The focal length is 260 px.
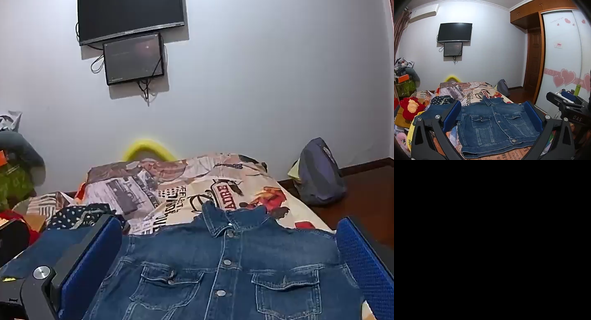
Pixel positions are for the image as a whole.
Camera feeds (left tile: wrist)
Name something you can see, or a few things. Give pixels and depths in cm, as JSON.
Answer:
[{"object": "grey backpack", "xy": [319, 172], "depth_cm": 152.4}]

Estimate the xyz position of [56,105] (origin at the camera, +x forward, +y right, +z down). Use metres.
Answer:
(1.535, -0.973, -0.354)

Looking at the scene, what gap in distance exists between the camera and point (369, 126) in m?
1.69

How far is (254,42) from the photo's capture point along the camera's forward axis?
4.845 ft

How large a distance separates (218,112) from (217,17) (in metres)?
0.61

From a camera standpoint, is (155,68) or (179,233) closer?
(179,233)

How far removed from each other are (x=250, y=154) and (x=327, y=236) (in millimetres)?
1234

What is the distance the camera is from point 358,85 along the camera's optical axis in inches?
62.25

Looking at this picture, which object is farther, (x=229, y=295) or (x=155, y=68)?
(x=155, y=68)

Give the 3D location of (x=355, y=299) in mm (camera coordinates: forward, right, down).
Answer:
(324, 257, 242)

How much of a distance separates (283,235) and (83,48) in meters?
1.57

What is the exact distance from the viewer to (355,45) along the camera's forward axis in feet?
4.85

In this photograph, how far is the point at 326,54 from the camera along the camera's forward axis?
1.50 meters

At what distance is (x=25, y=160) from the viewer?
59.18 inches

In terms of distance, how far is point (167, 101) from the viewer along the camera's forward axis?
5.189 ft

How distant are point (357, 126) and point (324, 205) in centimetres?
73.2

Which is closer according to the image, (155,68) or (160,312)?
(160,312)

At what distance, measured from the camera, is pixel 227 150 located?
5.575 ft
